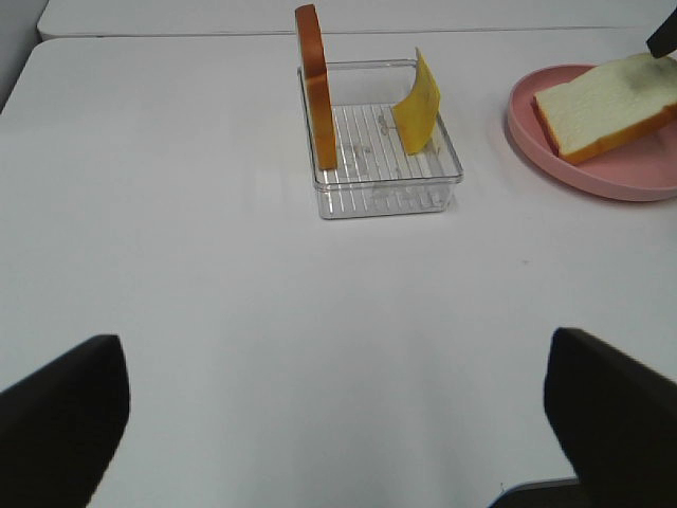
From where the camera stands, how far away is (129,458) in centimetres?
33.5

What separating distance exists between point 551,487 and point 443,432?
7.2 centimetres

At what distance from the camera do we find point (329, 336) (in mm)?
397

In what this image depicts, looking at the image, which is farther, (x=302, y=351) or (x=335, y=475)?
(x=302, y=351)

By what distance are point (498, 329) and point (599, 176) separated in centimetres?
22.0

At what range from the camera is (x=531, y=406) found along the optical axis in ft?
1.195

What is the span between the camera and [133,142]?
54.0 centimetres

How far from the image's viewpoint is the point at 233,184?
19.83 inches

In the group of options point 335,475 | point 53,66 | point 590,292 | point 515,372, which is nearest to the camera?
point 335,475

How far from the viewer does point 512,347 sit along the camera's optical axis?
39.4cm

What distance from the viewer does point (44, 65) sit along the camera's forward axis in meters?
0.627

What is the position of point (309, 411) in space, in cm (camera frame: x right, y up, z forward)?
(-1.8, -12.3, 35.8)

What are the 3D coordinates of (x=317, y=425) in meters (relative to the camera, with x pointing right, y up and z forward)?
(-0.012, -0.131, 0.351)

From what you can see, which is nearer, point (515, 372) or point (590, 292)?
point (515, 372)

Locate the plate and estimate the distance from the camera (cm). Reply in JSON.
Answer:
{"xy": [592, 180], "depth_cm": 48.5}

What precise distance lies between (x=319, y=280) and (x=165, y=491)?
18.4 centimetres

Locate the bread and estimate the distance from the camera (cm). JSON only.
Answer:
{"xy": [309, 85], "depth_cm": 44.4}

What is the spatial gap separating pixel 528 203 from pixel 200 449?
0.354m

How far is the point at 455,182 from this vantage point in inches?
17.82
